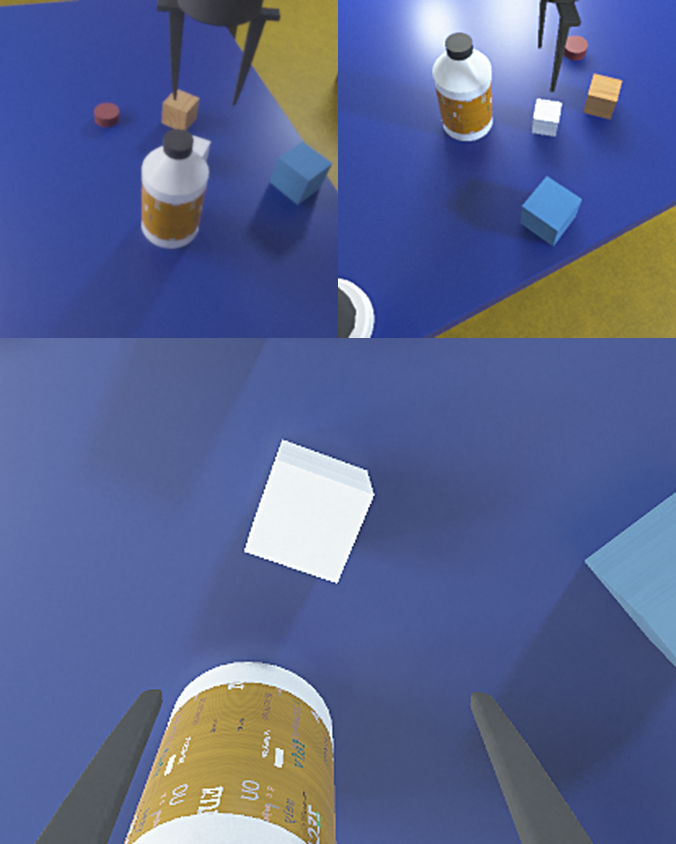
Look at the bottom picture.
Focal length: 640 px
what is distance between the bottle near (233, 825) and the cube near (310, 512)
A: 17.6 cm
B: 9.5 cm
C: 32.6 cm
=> B
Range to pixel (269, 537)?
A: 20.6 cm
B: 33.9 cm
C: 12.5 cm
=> A
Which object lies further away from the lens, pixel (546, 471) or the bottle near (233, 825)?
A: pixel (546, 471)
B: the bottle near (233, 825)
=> A
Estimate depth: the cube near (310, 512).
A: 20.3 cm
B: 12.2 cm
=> A
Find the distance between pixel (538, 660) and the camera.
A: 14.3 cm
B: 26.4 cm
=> B
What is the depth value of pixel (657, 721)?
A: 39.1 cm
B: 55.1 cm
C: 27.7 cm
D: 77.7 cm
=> C
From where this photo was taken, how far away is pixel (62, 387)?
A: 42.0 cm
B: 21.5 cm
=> B
